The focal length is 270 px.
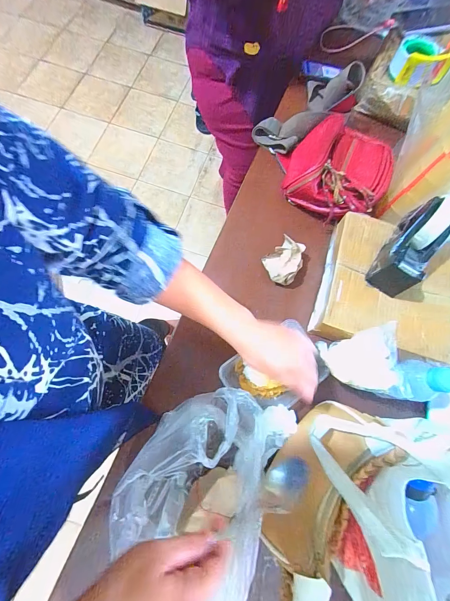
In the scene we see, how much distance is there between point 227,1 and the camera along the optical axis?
0.616 metres

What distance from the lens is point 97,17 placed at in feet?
5.563

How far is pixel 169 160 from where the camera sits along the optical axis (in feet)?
4.889

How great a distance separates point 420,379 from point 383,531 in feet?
0.775

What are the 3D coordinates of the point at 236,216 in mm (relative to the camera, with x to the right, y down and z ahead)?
(26, -185, 589)

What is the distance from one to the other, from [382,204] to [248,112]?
0.489m

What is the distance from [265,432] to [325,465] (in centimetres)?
15.8

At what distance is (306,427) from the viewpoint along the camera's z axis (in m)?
0.448

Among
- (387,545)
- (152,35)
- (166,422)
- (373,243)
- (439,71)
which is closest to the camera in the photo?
(387,545)

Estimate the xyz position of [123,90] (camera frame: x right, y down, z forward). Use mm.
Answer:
(-613, -1272, 1617)

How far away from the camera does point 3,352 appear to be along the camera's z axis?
17.4 centimetres

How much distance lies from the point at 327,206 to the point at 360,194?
63 millimetres

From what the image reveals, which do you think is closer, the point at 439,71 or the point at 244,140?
the point at 439,71

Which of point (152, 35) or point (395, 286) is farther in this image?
point (152, 35)

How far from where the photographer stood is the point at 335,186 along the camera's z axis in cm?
52.9

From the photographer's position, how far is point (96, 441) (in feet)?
1.022

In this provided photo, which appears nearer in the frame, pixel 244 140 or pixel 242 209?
pixel 242 209

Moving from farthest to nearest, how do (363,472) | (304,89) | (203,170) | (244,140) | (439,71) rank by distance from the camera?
(203,170) > (244,140) > (304,89) > (439,71) > (363,472)

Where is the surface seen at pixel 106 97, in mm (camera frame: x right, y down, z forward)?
(-720, -1236, 1624)

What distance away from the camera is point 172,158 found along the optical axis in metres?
1.496

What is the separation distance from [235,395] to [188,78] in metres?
2.057

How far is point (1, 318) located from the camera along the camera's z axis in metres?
0.174

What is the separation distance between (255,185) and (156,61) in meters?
1.720
